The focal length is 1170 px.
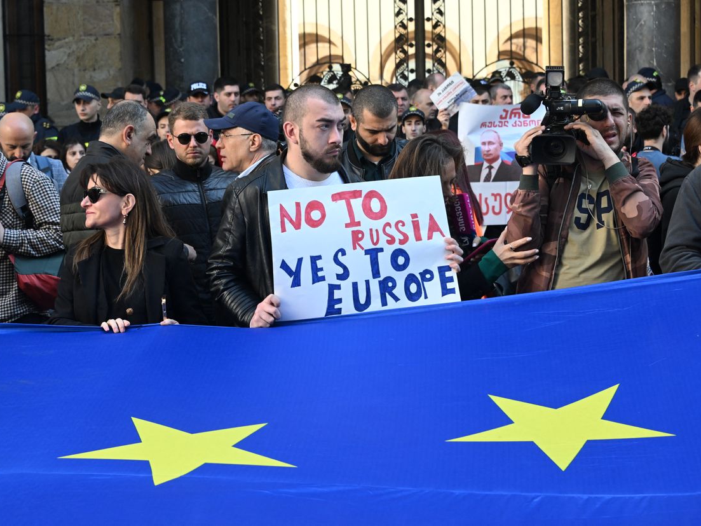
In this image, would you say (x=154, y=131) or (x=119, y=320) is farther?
(x=154, y=131)

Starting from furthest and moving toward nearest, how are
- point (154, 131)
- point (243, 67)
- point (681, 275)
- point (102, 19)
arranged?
point (243, 67), point (102, 19), point (154, 131), point (681, 275)

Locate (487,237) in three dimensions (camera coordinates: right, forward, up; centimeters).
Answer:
(100, 855, 19)

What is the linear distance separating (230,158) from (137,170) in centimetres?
120

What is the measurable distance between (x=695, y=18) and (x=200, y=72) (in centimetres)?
861

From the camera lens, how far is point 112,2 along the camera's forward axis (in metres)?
16.4

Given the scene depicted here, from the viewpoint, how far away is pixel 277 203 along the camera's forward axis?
4407 mm

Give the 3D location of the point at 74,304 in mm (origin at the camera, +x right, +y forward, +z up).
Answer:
(-1125, 4755, -168)

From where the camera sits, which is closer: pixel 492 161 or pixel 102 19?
pixel 492 161

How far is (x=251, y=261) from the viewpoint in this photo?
4.72m

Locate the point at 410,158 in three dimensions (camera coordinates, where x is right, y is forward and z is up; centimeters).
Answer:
(28, 544, 48)

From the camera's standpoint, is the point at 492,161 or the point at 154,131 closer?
the point at 154,131

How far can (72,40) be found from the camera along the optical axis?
16.4 m

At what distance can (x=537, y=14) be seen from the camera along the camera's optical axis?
26.3m

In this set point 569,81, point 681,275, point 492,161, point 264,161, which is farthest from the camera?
point 569,81

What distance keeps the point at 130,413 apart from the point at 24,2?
16.8 m

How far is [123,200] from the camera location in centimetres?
484

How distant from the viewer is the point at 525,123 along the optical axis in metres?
9.24

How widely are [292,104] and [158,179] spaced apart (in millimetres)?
1585

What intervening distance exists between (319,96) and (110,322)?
129 centimetres

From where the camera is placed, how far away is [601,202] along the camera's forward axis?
4.64 meters

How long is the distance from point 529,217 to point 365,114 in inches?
90.8

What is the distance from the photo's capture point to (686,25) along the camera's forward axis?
19.5 meters
